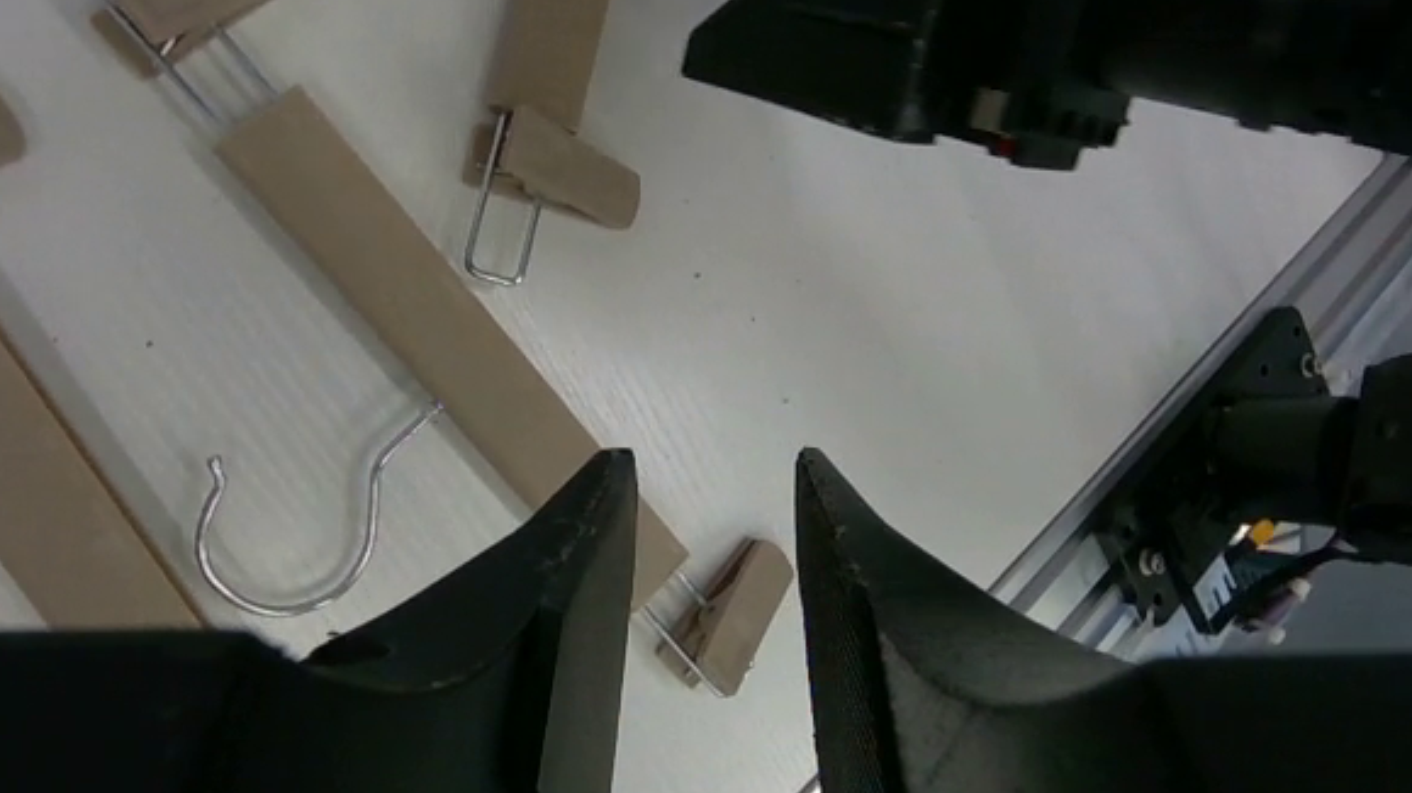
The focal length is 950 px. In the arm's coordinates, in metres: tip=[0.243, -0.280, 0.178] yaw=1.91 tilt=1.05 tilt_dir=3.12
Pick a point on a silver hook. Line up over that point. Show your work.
Silver hook: at (383, 458)
Where the gripper would land: (436, 453)
Offset right in the image ≈ -0.016 m
Offset up in the image ≈ -0.002 m
Image right, in the arm's axes = (cos(yaw), sin(yaw)) = (cos(1.91), sin(1.91)) = (-0.333, 0.943)
Image up, in the arm's axes = (-sin(yaw), cos(yaw)) = (-0.943, -0.333)
Move = offset right × image right + offset up × image up = -0.016 × (-0.333, 0.943) + (-0.002) × (-0.943, -0.333) = (0.007, -0.014) m
Target = tip + move = (0.243, -0.280) + (0.007, -0.014) = (0.250, -0.294) m
Length of the move = √(0.007² + (-0.014)²) = 0.016 m
Already lined up (within 0.02 m)? 0.016 < 0.02, so yes
